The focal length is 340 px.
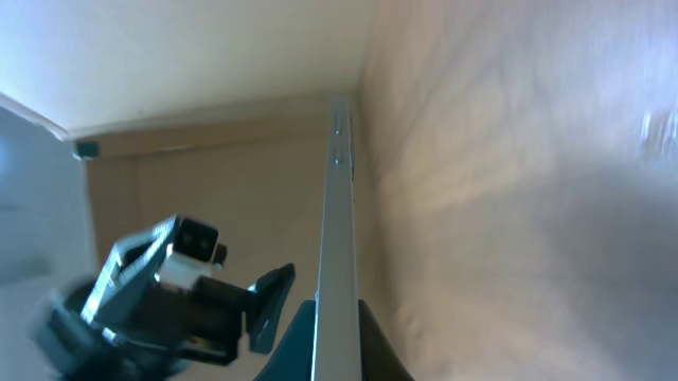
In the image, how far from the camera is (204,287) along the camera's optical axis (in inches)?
11.82

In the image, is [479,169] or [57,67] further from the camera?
[57,67]

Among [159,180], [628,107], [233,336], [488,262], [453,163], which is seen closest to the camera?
[628,107]

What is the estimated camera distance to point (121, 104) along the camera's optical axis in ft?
2.561

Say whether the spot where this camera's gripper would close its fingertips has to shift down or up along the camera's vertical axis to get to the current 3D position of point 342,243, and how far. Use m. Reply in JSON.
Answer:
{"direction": "up", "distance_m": 0.021}

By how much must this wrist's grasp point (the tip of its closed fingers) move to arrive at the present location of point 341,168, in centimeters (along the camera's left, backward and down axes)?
(-0.2, -2.2, -4.2)

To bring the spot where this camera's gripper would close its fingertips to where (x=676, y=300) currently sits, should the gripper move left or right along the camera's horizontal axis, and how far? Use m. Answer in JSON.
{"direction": "right", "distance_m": 0.172}

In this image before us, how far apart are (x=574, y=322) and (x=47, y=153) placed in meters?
2.599

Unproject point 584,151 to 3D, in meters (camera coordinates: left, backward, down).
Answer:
(-0.156, -0.214, -0.024)

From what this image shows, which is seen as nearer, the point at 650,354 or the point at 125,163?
the point at 650,354

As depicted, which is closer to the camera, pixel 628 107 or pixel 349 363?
pixel 349 363

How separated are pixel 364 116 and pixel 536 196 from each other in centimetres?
63.0

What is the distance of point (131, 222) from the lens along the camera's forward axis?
83.5cm

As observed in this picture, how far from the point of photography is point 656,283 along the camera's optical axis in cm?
18.0

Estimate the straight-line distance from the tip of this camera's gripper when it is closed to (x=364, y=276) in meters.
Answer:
0.781

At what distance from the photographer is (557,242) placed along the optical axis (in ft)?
0.814

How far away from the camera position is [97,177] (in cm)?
85.6

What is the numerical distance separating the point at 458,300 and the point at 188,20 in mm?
607

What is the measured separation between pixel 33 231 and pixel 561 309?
8.306 ft

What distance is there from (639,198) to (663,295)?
0.051 meters

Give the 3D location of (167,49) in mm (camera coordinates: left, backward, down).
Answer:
(312, -633, -261)

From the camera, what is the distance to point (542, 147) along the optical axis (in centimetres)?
25.1

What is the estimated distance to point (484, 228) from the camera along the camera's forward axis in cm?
35.1

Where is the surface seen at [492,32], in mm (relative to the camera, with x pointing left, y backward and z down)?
(-133, -291, -134)

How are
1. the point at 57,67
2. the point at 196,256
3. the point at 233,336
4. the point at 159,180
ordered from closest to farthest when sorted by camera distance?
the point at 233,336, the point at 196,256, the point at 57,67, the point at 159,180

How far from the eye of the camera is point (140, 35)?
0.589m

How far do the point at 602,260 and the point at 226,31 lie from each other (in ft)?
2.094
